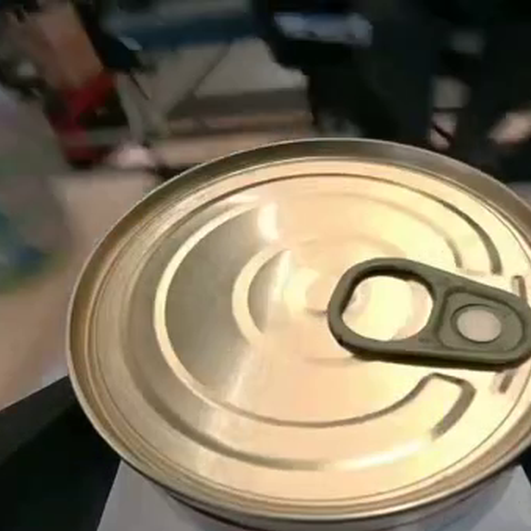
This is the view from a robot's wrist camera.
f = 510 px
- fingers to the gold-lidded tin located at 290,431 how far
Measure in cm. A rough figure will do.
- Around 4 centimeters to the gold-lidded tin located at 290,431.
